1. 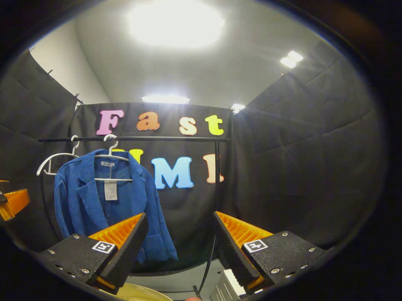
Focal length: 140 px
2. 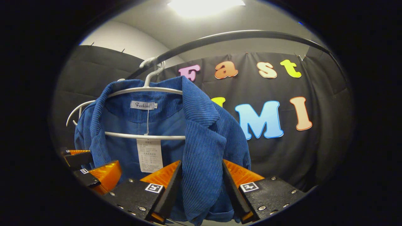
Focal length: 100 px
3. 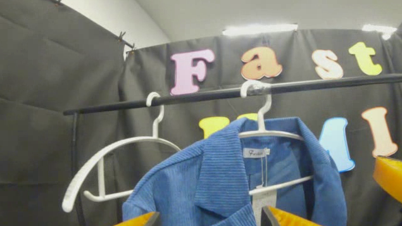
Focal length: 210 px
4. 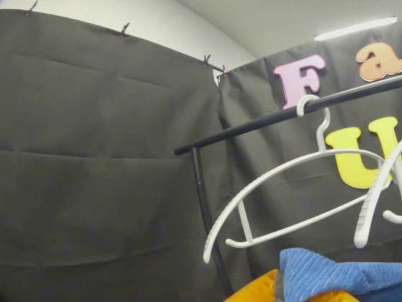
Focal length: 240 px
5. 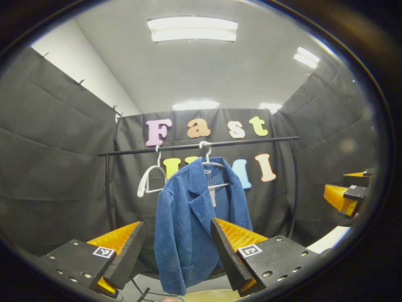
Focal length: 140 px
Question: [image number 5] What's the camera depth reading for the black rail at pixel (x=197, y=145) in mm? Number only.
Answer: 540

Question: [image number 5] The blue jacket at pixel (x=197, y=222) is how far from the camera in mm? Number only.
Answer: 379

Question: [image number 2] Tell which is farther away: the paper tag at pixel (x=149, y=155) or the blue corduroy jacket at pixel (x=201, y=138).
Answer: paper tag

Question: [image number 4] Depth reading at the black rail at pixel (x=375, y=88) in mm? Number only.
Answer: 234

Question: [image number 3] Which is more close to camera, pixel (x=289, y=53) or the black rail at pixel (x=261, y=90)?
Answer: black rail at pixel (x=261, y=90)

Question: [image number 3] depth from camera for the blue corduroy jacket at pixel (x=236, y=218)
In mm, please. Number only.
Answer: 205

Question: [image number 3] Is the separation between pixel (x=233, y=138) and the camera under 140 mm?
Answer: No

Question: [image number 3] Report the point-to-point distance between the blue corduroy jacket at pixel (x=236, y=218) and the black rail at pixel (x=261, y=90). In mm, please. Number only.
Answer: 230

